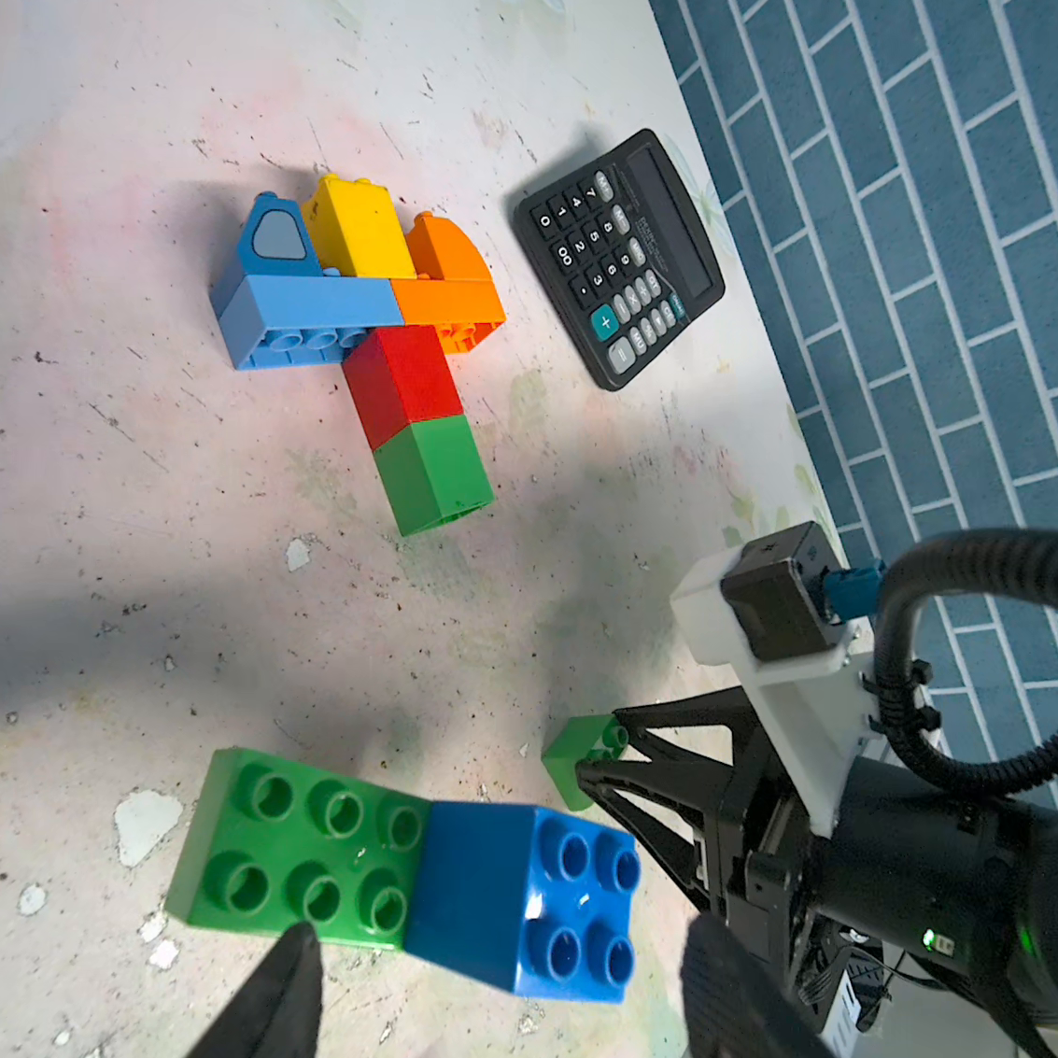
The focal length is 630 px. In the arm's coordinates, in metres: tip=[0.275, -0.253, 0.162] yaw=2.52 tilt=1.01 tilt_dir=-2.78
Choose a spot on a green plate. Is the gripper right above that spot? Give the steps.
Green plate: at (299, 848)
Where the gripper would land: (342, 889)
Error right in the picture ≈ -0.010 m
Error up in the picture ≈ 0.007 m
Picture right, in the arm's axes = (cos(yaw), sin(yaw)) = (cos(2.52), sin(2.52)) = (-0.813, 0.582)
Picture up, in the arm's axes = (-sin(yaw), cos(yaw)) = (-0.582, -0.813)
Move = error right × picture right + error up × picture up = -0.010 × (-0.813, 0.582) + 0.007 × (-0.582, -0.813) = (0.004, -0.012) m
Goal = tip + move = (0.275, -0.253) + (0.004, -0.012) = (0.279, -0.265) m
Distance to move = √(0.004² + (-0.012)²) = 0.013 m
Lined up (within 0.02 m)? 0.013 < 0.02, so yes
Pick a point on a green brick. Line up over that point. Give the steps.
Green brick: at (430, 473)
Where the gripper would land: (342, 889)
Error right in the picture ≈ 0.061 m
Error up in the picture ≈ 0.132 m
Picture right, in the arm's axes = (cos(yaw), sin(yaw)) = (cos(2.52), sin(2.52)) = (-0.813, 0.582)
Picture up, in the arm's axes = (-sin(yaw), cos(yaw)) = (-0.582, -0.813)
Move = error right × picture right + error up × picture up = 0.061 × (-0.813, 0.582) + 0.132 × (-0.582, -0.813) = (-0.126, -0.072) m
Goal = tip + move = (0.275, -0.253) + (-0.126, -0.072) = (0.149, -0.325) m
Distance to move = √((-0.126)² + (-0.072)²) = 0.145 m
Lined up before moving (within 0.02 m)? 0.145 ≥ 0.02, so no
